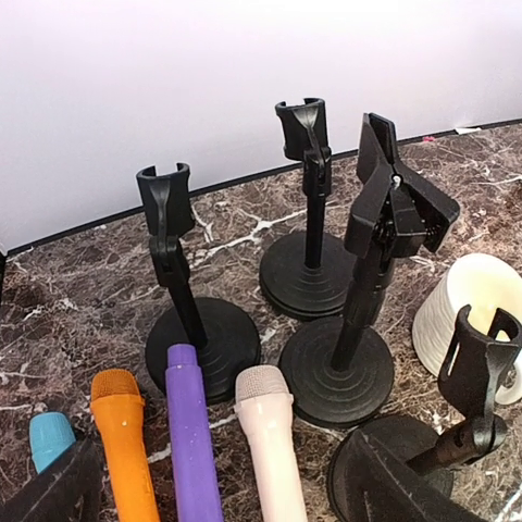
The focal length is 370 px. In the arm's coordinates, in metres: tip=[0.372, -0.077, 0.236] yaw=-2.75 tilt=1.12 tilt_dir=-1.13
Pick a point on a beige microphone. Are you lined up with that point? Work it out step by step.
Beige microphone: at (263, 399)
Spot straight below the gripper: (254, 503)
Offset right in the image: about 0.012 m
Offset up in the image: about 0.077 m
Image right, in the arm's axes = (cos(yaw), sin(yaw)) = (cos(-2.75), sin(-2.75)) = (-0.924, -0.382)
Image up, in the arm's axes = (-sin(yaw), cos(yaw)) = (0.382, -0.924)
Move = offset right * image right + offset up * image up = 0.012 * (-0.924, -0.382) + 0.077 * (0.382, -0.924) = (0.018, -0.076) m
Goal = tip + move = (0.372, -0.077) + (0.018, -0.076) = (0.390, -0.153) m
Distance to move = sqrt(0.018^2 + (-0.076)^2) = 0.078 m
Lined up (within 0.02 m)? 0.078 >= 0.02, so no
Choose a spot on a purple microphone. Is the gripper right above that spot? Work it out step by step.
Purple microphone: at (198, 502)
Spot straight below the gripper: (254, 503)
Offset right in the image: about -0.039 m
Offset up in the image: about -0.001 m
Image right, in the arm's axes = (cos(yaw), sin(yaw)) = (cos(-2.75), sin(-2.75)) = (-0.924, -0.382)
Image up, in the arm's axes = (-sin(yaw), cos(yaw)) = (0.382, -0.924)
Move = offset right * image right + offset up * image up = -0.039 * (-0.924, -0.382) + (-0.001) * (0.382, -0.924) = (0.036, 0.016) m
Goal = tip + move = (0.372, -0.077) + (0.036, 0.016) = (0.408, -0.061) m
Distance to move = sqrt(0.036^2 + 0.016^2) = 0.039 m
Lined up (within 0.02 m)? 0.039 >= 0.02, so no
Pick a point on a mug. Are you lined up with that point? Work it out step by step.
Mug: at (481, 282)
Spot straight below the gripper: (254, 503)
Offset right in the image: about 0.226 m
Offset up in the image: about 0.150 m
Image right, in the arm's axes = (cos(yaw), sin(yaw)) = (cos(-2.75), sin(-2.75)) = (-0.924, -0.382)
Image up, in the arm's axes = (-sin(yaw), cos(yaw)) = (0.382, -0.924)
Move = offset right * image right + offset up * image up = 0.226 * (-0.924, -0.382) + 0.150 * (0.382, -0.924) = (-0.152, -0.225) m
Goal = tip + move = (0.372, -0.077) + (-0.152, -0.225) = (0.220, -0.302) m
Distance to move = sqrt((-0.152)^2 + (-0.225)^2) = 0.272 m
Lined up (within 0.02 m)? 0.272 >= 0.02, so no
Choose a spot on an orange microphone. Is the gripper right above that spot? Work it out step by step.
Orange microphone: at (116, 399)
Spot straight below the gripper: (254, 503)
Offset right in the image: about -0.108 m
Offset up in the image: about 0.082 m
Image right, in the arm's axes = (cos(yaw), sin(yaw)) = (cos(-2.75), sin(-2.75)) = (-0.924, -0.382)
Image up, in the arm's axes = (-sin(yaw), cos(yaw)) = (0.382, -0.924)
Move = offset right * image right + offset up * image up = -0.108 * (-0.924, -0.382) + 0.082 * (0.382, -0.924) = (0.131, -0.035) m
Goal = tip + move = (0.372, -0.077) + (0.131, -0.035) = (0.503, -0.112) m
Distance to move = sqrt(0.131^2 + (-0.035)^2) = 0.136 m
Lined up (within 0.02 m)? 0.136 >= 0.02, so no
